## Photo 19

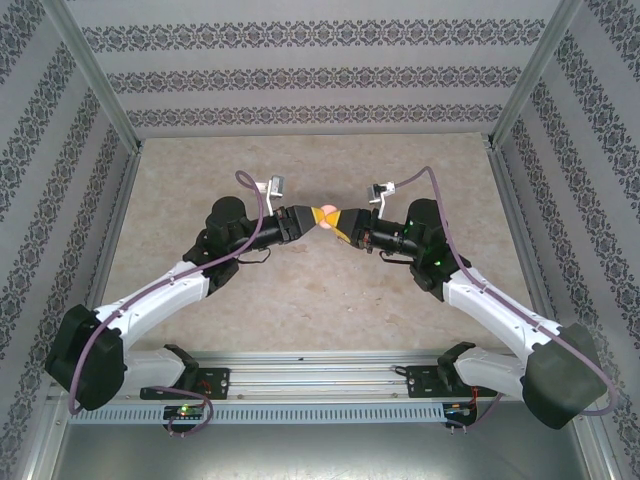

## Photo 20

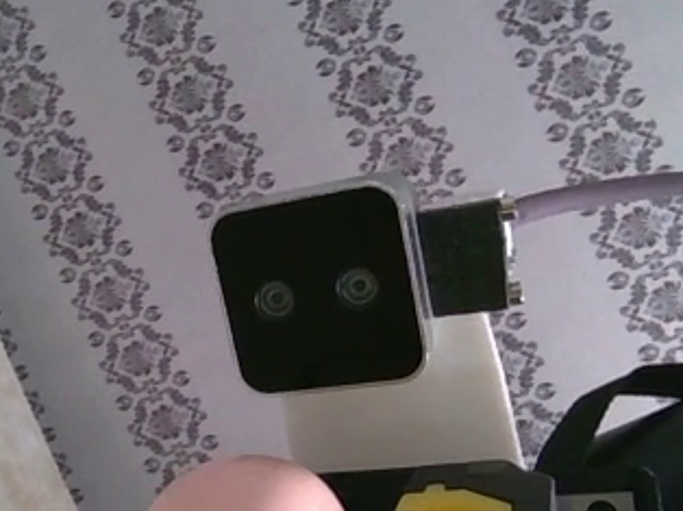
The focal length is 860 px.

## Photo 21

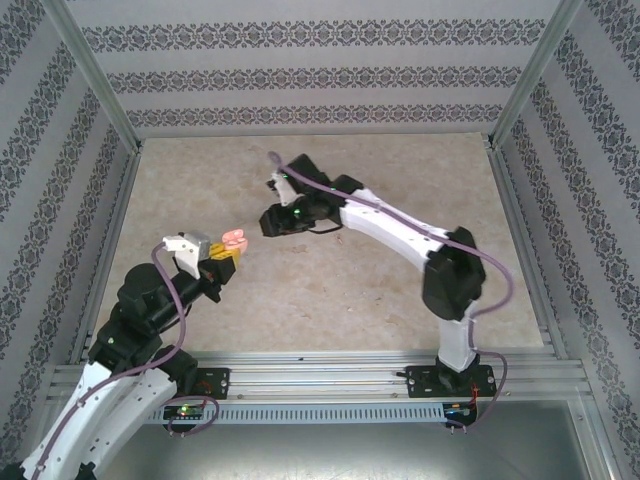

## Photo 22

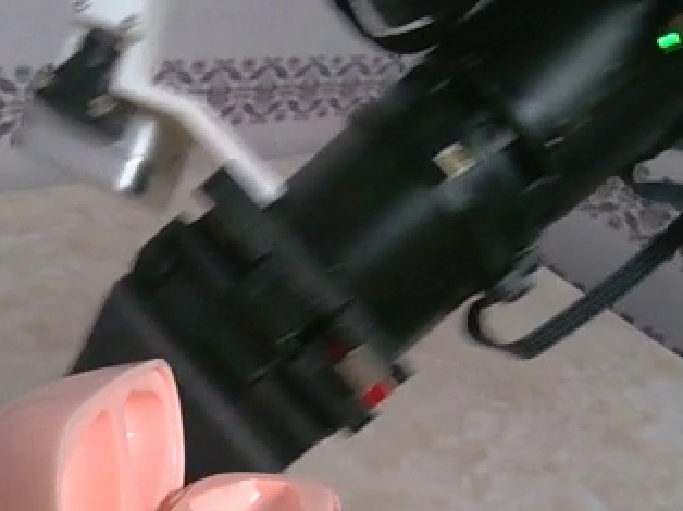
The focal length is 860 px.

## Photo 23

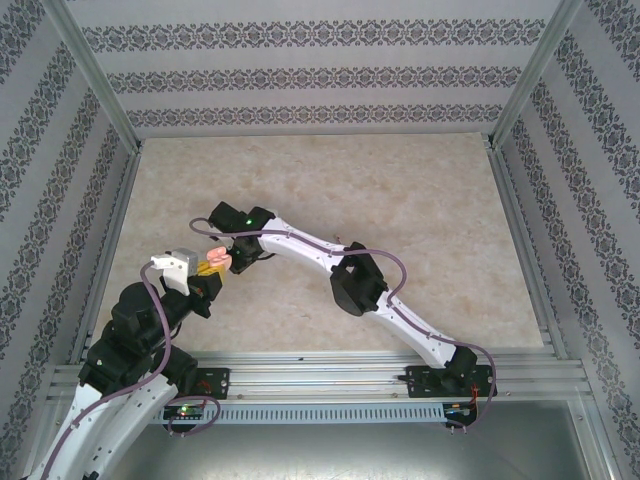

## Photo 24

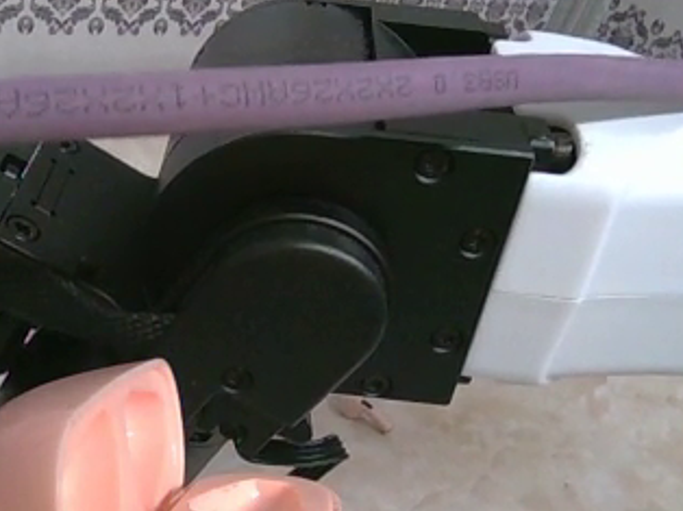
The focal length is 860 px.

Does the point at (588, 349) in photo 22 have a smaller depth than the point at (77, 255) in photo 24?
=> no
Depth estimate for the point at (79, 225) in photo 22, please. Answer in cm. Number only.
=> 70.1
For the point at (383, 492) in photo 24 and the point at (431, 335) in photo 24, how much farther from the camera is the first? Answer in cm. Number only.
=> 28.4
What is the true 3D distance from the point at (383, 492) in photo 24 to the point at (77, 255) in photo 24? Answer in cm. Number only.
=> 31.2
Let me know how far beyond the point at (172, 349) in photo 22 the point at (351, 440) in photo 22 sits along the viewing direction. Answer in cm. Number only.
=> 36.7
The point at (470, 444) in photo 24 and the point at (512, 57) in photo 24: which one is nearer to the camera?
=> point at (512, 57) in photo 24
